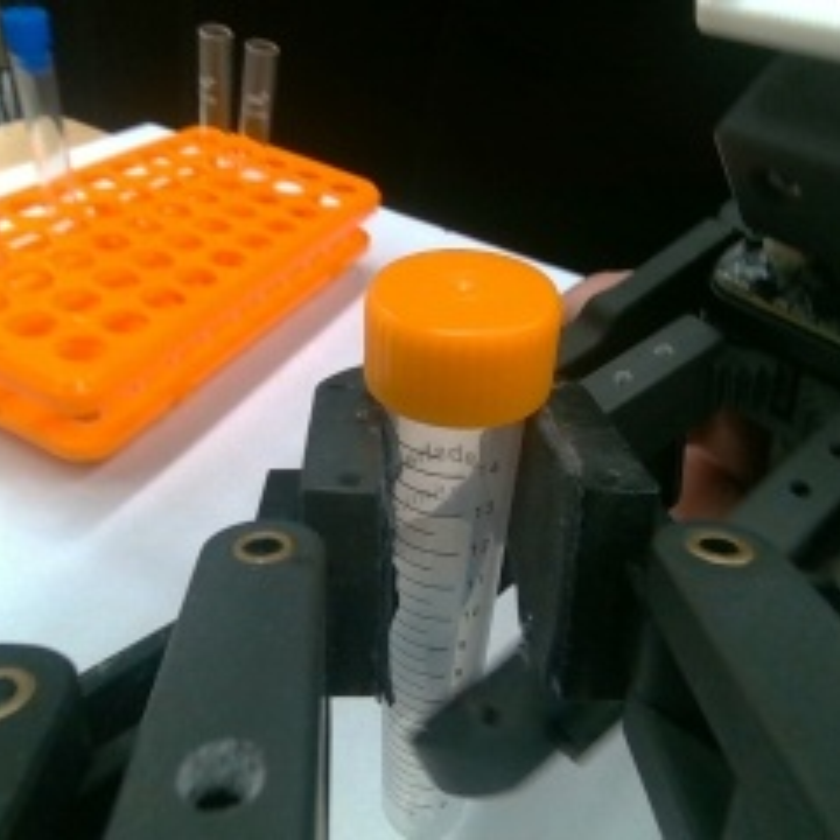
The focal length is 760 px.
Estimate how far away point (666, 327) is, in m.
0.149
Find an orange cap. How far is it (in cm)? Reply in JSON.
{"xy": [463, 306], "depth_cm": 8.5}
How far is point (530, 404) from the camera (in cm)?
8.9
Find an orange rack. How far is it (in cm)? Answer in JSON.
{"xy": [64, 330], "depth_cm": 26.8}
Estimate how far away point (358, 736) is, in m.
0.218
